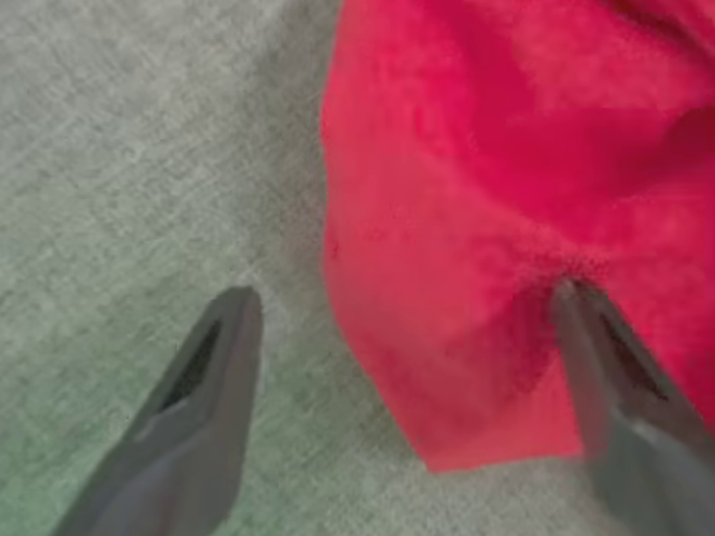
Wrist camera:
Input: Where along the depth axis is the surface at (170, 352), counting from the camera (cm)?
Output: 11.6 cm.
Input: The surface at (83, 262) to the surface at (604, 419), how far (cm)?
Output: 7.7 cm.
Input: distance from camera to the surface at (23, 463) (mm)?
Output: 111 mm.
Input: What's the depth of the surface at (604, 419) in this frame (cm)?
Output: 8.2 cm.
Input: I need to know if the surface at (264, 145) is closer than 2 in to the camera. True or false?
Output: False.
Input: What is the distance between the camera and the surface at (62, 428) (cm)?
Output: 11.2 cm.
